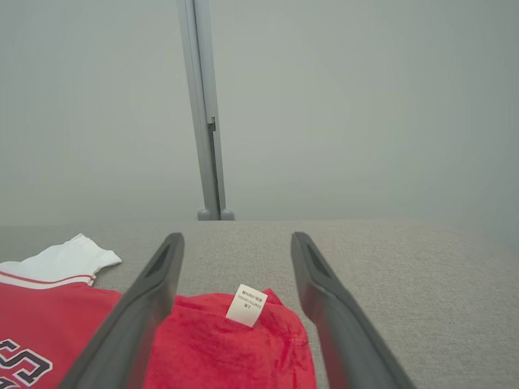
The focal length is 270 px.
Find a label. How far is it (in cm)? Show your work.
Location: (247, 305)
Edges: (239, 322), (254, 289)
Apparent span = √((254 - 239)² + (322 - 289)²) = 36 px
Actual span ≈ 3.0 cm
Distance = focal length × actual span / apparent span = 270 × 3.0 / 36 = 22.5 cm
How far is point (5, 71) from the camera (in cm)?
69.2
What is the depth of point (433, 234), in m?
0.394
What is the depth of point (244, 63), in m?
0.625
